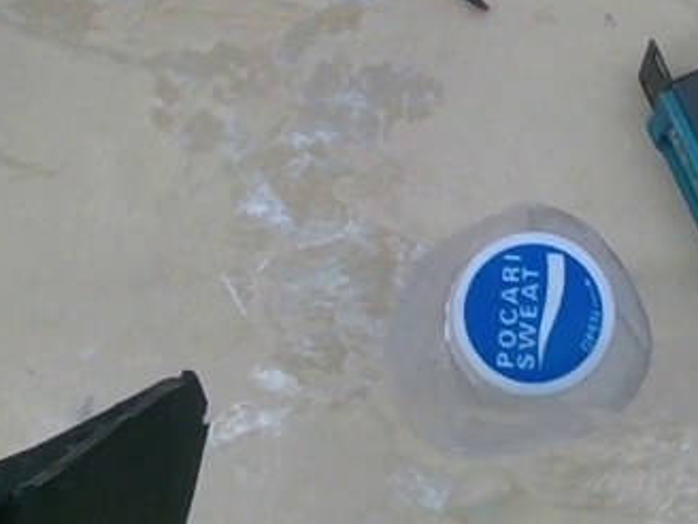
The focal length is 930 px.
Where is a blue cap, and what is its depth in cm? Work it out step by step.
Position in the image: (533, 292)
Edge pixels: (450, 314), (613, 314)
Apparent size = 613 - 450 = 163 px
Physical size: about 2.9 cm
Distance = focal length * physical size / apparent size = 930 * 2.9 / 163 = 16.5 cm
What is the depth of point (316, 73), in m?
0.403
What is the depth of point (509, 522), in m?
0.353
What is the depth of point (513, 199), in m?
0.385
